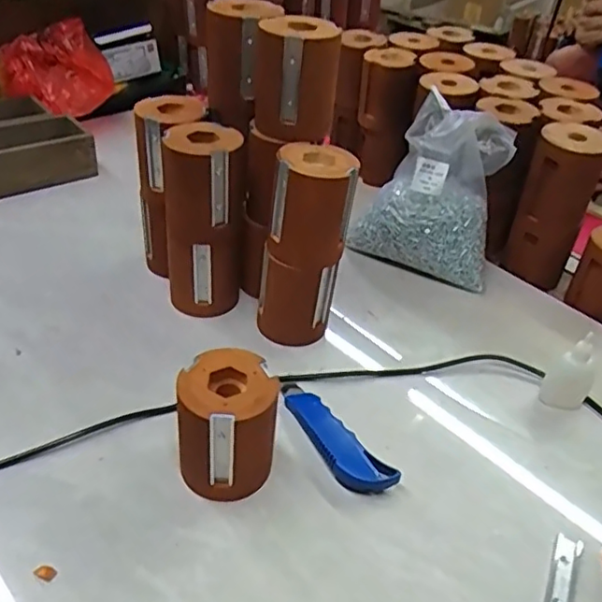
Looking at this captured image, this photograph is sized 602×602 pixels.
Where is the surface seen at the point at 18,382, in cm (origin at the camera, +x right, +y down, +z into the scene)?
(-27.8, 8.1, 60.5)

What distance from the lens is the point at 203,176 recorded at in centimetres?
58.6

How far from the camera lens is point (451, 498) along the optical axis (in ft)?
1.75

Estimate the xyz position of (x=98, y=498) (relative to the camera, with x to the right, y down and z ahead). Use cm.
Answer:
(-16.7, 16.3, 50.6)

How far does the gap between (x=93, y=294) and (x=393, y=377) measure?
358 millimetres

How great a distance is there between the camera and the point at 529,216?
2.454ft

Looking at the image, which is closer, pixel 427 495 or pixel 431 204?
pixel 427 495

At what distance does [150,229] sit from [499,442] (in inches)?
17.44

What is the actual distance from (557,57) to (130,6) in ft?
2.55

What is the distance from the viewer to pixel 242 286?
71.2 centimetres

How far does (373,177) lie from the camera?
100.9 centimetres

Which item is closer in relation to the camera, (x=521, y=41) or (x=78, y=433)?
(x=78, y=433)

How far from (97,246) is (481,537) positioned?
58.4cm

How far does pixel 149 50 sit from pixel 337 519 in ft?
3.15

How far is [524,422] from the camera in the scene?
0.62 metres

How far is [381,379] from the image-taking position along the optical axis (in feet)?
2.10

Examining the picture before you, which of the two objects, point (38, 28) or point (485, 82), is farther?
point (38, 28)

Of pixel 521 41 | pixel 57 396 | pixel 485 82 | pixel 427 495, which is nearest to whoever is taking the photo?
pixel 427 495

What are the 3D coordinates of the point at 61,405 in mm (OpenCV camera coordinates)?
(-228, 99, 584)

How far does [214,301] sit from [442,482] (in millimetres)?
309

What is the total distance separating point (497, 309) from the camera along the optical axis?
2.506 ft

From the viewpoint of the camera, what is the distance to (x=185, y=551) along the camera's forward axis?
468mm

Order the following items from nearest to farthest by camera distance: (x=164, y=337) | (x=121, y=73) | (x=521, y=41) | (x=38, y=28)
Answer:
(x=164, y=337), (x=38, y=28), (x=121, y=73), (x=521, y=41)
